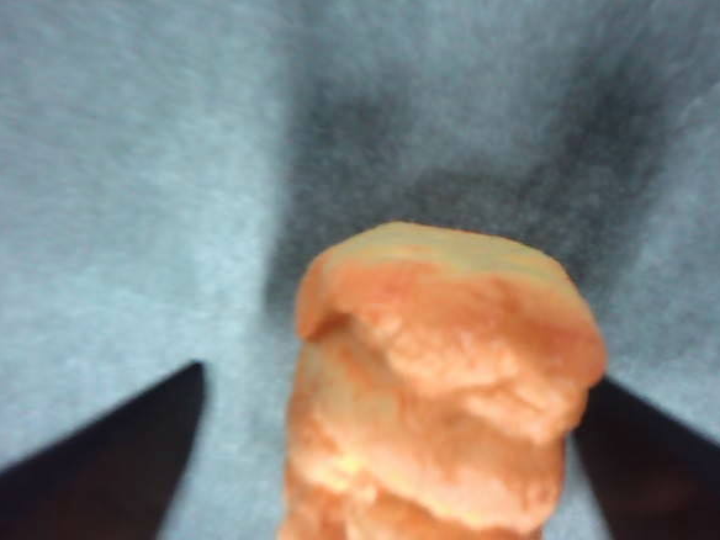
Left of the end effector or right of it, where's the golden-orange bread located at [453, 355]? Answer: Right.
